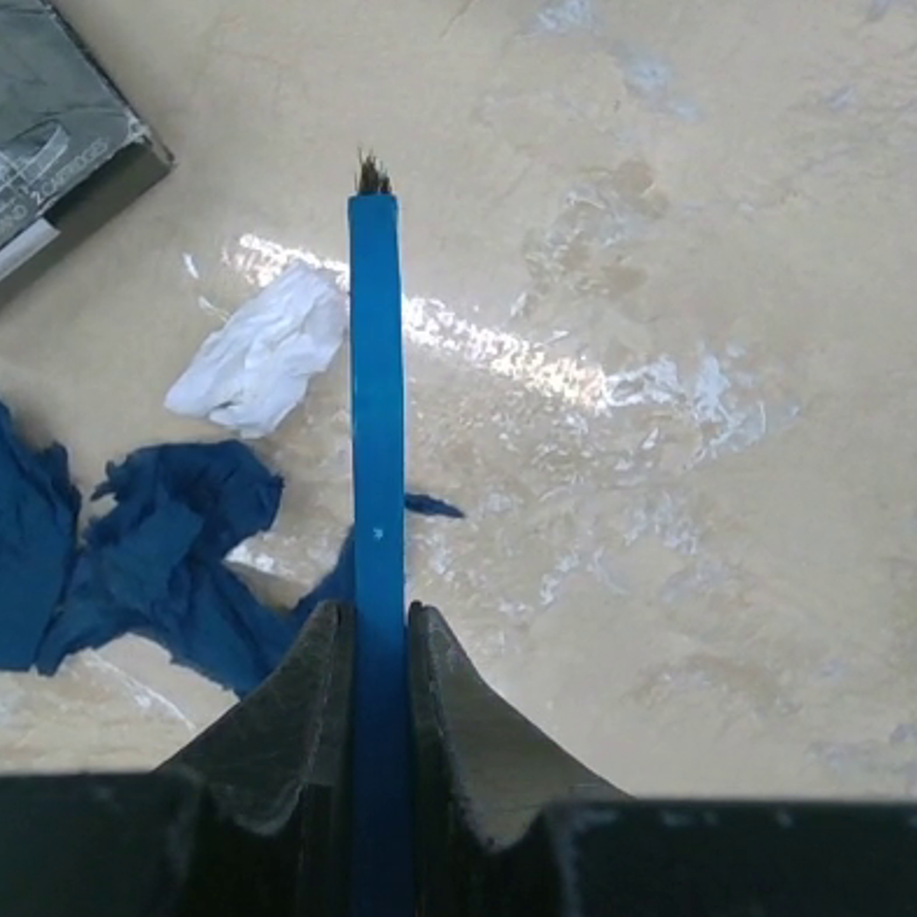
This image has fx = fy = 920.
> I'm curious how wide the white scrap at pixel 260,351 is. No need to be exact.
Best guess: 4 centimetres.
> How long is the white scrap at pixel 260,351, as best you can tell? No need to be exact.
That's around 7 centimetres.
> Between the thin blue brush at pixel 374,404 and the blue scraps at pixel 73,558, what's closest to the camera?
Should be the thin blue brush.
